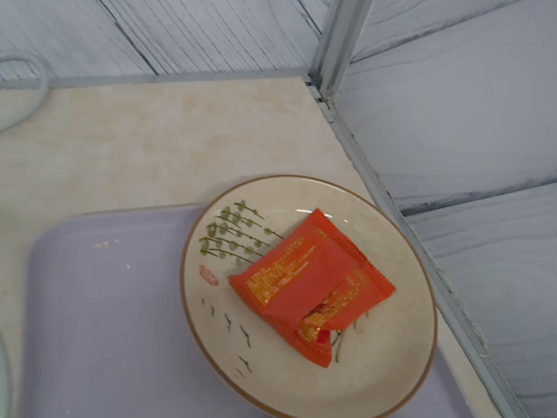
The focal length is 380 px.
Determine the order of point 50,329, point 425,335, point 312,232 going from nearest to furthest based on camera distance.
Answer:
point 50,329, point 425,335, point 312,232

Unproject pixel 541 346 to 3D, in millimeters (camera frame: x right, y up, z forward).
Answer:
(216, -107, 321)

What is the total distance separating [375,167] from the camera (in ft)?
1.49

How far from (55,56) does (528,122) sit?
400mm

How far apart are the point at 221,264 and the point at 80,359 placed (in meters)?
0.10

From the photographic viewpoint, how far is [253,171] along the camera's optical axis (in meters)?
0.35

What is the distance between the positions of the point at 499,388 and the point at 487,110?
0.21 meters

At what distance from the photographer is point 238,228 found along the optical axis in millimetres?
287

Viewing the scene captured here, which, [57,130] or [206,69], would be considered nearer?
[57,130]

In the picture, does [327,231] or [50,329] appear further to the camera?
[327,231]

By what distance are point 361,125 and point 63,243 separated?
1.120ft

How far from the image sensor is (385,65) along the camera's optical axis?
42.5 cm

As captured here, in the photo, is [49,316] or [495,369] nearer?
[49,316]

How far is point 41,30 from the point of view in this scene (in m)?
0.33

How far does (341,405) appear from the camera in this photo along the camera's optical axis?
224 millimetres

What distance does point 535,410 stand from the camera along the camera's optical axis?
0.33 m

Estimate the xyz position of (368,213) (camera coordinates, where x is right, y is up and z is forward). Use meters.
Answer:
(0.069, -0.005, 0.305)

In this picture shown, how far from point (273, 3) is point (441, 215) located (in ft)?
0.86

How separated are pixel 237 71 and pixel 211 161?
0.13 m

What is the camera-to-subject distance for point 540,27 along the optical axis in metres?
0.30

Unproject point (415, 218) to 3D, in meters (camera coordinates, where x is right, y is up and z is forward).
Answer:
(0.143, -0.011, 0.410)

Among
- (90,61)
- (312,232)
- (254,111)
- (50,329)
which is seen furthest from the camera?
(254,111)

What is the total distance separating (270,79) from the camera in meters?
0.45
